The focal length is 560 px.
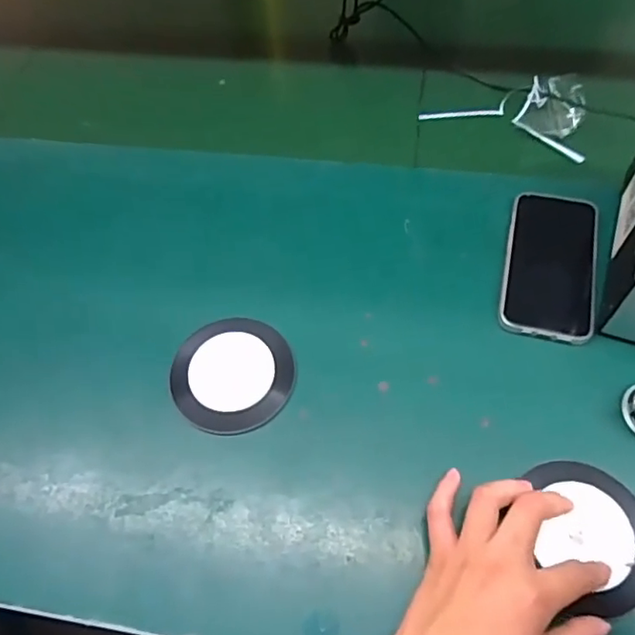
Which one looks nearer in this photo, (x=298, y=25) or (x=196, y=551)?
(x=196, y=551)

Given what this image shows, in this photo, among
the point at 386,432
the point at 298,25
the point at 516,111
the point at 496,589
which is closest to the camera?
the point at 496,589

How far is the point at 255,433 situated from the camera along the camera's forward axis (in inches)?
17.32

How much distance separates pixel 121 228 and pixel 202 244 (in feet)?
0.270

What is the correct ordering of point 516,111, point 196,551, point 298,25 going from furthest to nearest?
point 298,25 → point 516,111 → point 196,551

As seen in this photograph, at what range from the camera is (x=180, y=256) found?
21.75 inches

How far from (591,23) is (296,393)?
82.8 centimetres

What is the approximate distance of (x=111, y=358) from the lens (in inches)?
18.99

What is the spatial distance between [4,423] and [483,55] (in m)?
0.892

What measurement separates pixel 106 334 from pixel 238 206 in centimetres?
18.9

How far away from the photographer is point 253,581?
0.386 meters

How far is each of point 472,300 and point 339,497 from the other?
0.203 meters

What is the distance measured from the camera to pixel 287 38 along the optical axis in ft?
3.425

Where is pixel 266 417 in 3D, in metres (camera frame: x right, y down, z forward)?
(-0.040, 0.079, 0.448)

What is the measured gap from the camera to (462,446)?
42.5 centimetres

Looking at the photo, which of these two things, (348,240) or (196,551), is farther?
(348,240)

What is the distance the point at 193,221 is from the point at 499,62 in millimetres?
665

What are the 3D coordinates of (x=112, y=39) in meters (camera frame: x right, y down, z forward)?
(-0.362, -0.490, 0.996)

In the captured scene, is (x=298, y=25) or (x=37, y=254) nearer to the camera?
(x=37, y=254)

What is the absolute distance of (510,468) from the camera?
414 mm

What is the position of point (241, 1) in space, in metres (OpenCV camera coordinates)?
(-0.133, -0.550, 0.983)

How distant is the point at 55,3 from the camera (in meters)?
0.941

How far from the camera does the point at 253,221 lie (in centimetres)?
57.6
